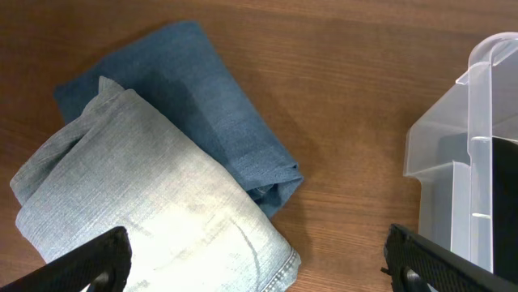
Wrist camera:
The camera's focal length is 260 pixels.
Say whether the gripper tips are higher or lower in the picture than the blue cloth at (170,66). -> lower
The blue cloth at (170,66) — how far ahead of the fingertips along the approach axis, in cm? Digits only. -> 23.0
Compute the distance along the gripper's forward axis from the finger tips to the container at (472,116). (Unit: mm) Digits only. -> 102
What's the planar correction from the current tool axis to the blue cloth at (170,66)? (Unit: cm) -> left: 10.0, up: 2.4
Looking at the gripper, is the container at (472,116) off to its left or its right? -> right
